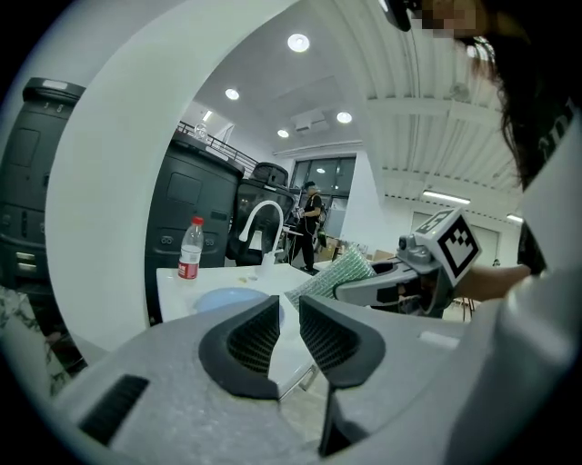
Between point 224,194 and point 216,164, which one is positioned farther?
point 224,194

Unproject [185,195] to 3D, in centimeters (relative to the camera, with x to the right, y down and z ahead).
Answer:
(-50.7, -16.6, 55.5)

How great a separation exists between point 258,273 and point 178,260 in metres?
0.421

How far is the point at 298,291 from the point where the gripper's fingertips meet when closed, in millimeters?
78

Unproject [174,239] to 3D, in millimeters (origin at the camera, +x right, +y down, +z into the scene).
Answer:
(-566, 45, 543)

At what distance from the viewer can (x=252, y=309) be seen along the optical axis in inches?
3.29

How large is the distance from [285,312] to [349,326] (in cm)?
45.6

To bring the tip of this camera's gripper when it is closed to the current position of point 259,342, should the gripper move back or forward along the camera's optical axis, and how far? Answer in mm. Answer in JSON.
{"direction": "back", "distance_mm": 31}

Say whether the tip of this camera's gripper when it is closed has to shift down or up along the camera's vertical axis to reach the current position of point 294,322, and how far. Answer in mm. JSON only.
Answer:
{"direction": "down", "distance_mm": 251}

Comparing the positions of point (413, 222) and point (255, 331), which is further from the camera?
point (413, 222)

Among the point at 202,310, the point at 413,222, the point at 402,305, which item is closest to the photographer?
the point at 402,305

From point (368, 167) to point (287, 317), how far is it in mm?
6439

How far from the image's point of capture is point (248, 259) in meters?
1.105

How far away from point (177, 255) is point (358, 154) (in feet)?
23.127

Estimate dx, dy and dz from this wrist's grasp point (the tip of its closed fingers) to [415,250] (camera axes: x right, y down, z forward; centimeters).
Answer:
(15.5, -2.7, 3.4)

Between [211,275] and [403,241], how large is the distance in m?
0.587

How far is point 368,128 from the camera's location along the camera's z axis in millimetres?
1702

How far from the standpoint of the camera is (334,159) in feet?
21.297

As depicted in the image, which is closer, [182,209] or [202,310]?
[202,310]

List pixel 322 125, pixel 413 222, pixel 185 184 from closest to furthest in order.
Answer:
pixel 185 184 → pixel 413 222 → pixel 322 125

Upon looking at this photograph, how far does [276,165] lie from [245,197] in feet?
1.232

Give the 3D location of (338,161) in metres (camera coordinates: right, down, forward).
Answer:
(2.383, -3.501, 6.331)

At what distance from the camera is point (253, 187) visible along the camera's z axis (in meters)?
1.018

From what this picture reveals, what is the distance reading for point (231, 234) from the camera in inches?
43.08

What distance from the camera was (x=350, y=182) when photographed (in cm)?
585.9

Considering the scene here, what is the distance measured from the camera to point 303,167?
297.40 inches

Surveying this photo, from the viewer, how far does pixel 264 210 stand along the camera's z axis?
1101 mm
